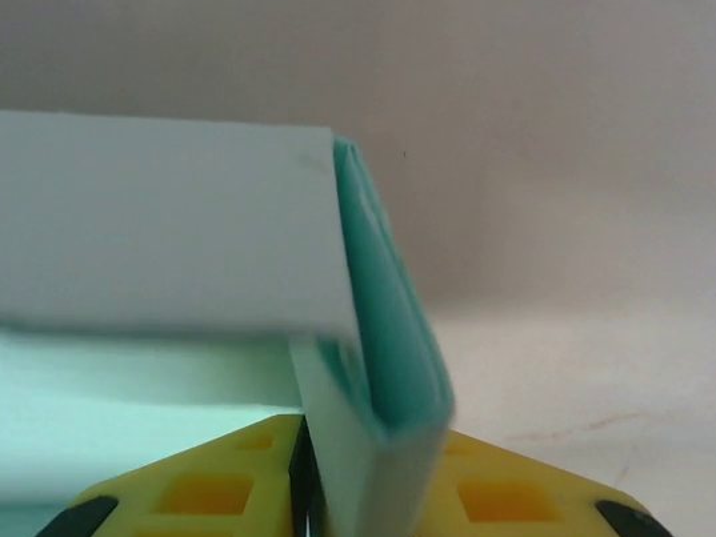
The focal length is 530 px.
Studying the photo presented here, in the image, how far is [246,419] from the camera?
110 millimetres

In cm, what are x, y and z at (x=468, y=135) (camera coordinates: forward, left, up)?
(9.7, -2.1, 2.5)

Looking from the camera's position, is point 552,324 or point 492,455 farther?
point 552,324

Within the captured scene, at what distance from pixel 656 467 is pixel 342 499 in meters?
0.114

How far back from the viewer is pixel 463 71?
3.63 inches

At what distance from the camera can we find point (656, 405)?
13.1cm

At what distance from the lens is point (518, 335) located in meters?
0.117

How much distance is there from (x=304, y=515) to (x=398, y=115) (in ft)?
0.229

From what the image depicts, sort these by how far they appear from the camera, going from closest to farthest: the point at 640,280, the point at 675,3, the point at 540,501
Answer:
1. the point at 540,501
2. the point at 675,3
3. the point at 640,280

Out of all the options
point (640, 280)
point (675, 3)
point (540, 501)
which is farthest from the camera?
point (640, 280)

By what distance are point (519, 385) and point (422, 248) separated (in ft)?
0.143

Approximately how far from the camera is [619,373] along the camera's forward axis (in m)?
0.125

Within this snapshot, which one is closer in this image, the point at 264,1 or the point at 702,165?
the point at 264,1

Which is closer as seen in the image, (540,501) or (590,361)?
(540,501)

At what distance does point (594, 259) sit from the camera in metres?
0.111

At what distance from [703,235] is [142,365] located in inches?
4.66

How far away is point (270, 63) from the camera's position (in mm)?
88

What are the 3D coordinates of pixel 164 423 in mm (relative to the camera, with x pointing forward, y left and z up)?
(109, 40, -32)

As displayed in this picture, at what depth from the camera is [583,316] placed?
117 mm

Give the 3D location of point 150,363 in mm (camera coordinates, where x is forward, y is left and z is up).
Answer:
(99, 40, -18)

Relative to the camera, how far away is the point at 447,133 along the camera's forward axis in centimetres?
9.7

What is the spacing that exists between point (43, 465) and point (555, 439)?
120 mm
